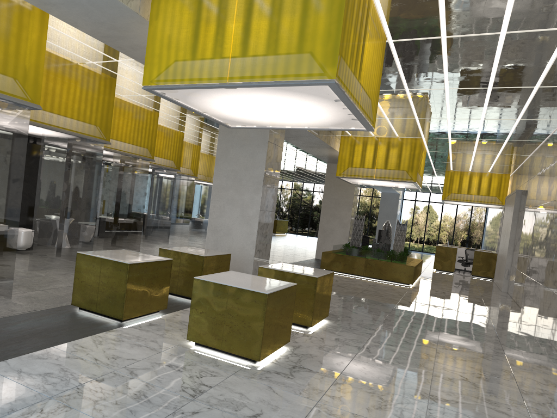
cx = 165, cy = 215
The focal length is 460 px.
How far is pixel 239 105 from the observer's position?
814 centimetres

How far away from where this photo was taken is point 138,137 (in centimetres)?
1844

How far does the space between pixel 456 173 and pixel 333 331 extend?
22119 millimetres

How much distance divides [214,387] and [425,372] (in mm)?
4116

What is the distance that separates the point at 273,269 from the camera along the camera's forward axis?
32.9 feet

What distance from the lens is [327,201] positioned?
25814 mm

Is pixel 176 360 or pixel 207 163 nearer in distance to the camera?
pixel 176 360

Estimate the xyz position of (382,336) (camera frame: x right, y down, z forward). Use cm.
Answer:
(464, 257, 995)

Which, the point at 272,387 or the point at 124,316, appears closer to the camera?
the point at 272,387

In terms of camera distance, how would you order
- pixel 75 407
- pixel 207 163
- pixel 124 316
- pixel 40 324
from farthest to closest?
pixel 207 163 → pixel 124 316 → pixel 40 324 → pixel 75 407

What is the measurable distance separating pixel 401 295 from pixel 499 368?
25.3ft

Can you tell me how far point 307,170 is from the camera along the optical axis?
3735cm

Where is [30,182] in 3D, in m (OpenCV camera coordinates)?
(-4.66, -1.17, 15.98)

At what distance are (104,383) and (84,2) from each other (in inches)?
228

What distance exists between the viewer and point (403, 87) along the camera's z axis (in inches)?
467

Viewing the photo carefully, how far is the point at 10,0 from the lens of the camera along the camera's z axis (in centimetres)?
843

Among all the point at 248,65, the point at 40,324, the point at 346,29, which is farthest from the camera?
the point at 40,324

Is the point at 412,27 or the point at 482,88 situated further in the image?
the point at 482,88

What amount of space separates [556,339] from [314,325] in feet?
19.0

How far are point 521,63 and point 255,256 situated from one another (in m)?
7.53

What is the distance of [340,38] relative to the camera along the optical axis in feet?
19.6

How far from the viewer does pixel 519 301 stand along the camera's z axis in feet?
55.4

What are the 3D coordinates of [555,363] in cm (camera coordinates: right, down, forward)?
(787, 298, 939)
